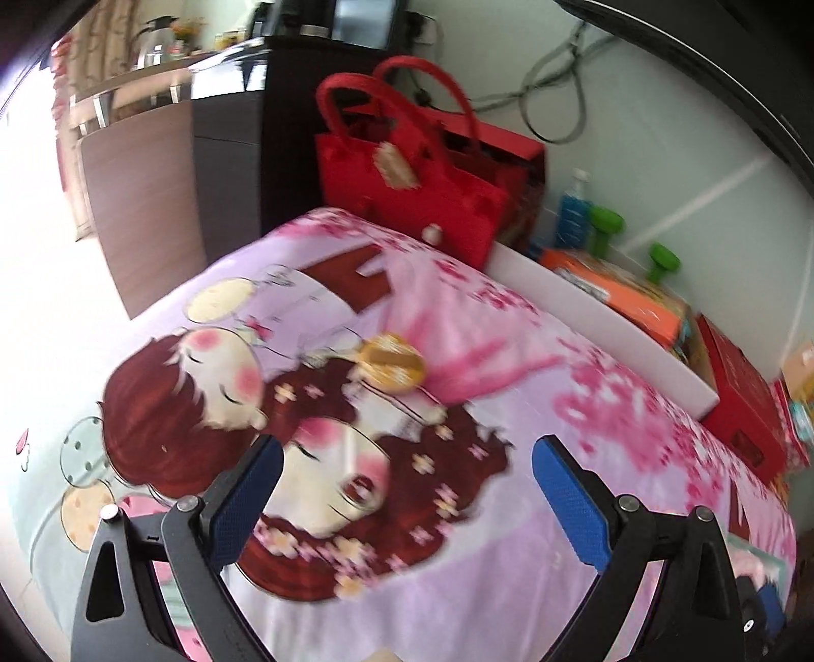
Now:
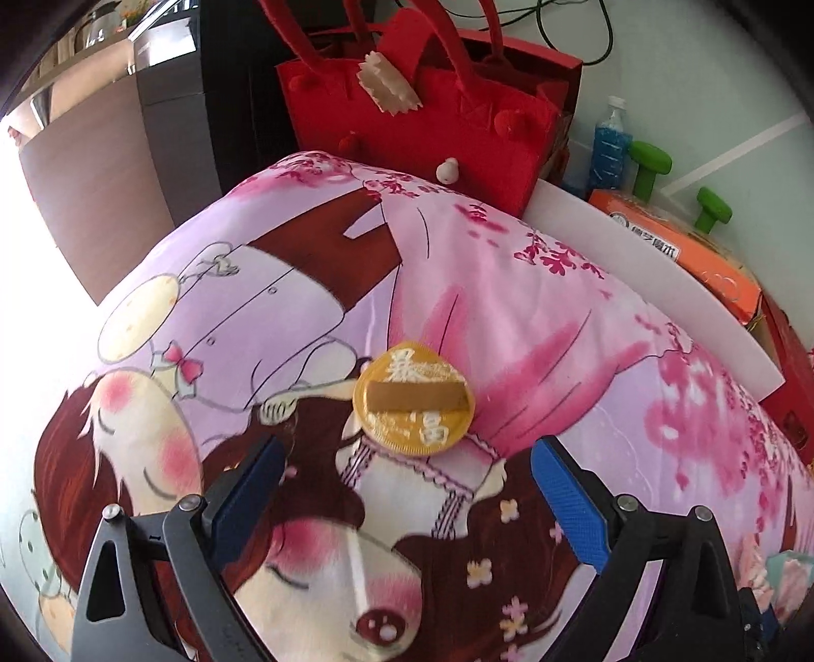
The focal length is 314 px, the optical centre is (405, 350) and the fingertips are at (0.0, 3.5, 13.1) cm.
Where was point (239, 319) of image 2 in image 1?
[292, 309]
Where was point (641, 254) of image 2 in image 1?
[575, 298]
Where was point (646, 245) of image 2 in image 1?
[580, 291]
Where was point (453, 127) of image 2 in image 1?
[437, 201]
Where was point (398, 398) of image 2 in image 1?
[383, 357]
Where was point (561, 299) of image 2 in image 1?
[498, 324]
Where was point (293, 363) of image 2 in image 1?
[323, 337]
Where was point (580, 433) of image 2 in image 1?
[498, 401]
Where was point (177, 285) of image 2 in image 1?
[252, 285]
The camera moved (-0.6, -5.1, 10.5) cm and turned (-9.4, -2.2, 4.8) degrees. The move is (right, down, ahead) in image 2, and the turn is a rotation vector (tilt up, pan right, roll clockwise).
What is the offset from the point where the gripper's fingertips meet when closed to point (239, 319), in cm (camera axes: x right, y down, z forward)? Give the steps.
In image 1: (292, 309)
Lens distortion: too large to triangulate
Depth ≈ 14.0 cm
Right of the camera ≈ -8.3 cm
Down from the camera ≈ -1.6 cm
Offset = (right, down, depth) - fingertips = (-8.3, -1.6, 14.0) - (0.0, 3.5, 13.1) = (-8.3, -5.1, 0.9) cm
Between the fingers? no
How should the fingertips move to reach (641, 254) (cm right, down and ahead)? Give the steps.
In image 1: (575, 298)
Lens distortion: too large to triangulate
Depth ≈ 21.7 cm
Right of the camera ≈ 21.6 cm
Down from the camera ≈ -8.8 cm
Offset = (right, down, depth) - fingertips = (21.6, -8.8, 21.7) - (0.0, 3.5, 13.1) = (21.6, -12.3, 8.6) cm
Between the fingers? no
